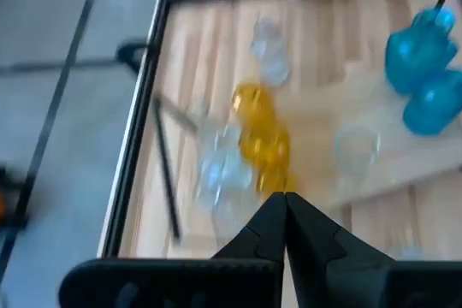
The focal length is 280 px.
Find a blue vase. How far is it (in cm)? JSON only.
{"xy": [443, 95], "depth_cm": 34.9}
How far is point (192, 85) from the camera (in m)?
0.593
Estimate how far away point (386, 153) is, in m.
0.425
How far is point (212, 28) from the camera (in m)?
0.637
